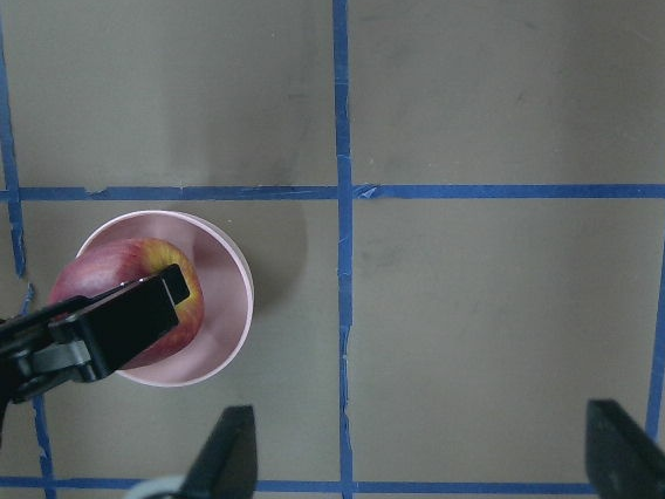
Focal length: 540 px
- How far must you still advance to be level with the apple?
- 5.6 inches
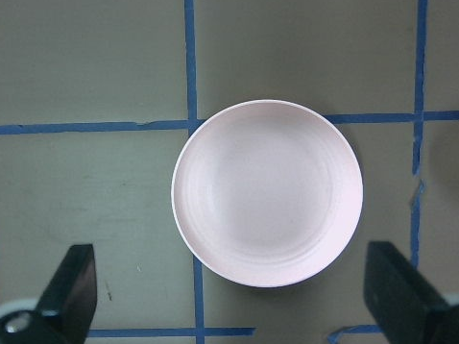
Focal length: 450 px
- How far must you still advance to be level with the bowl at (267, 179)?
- 12.7 inches
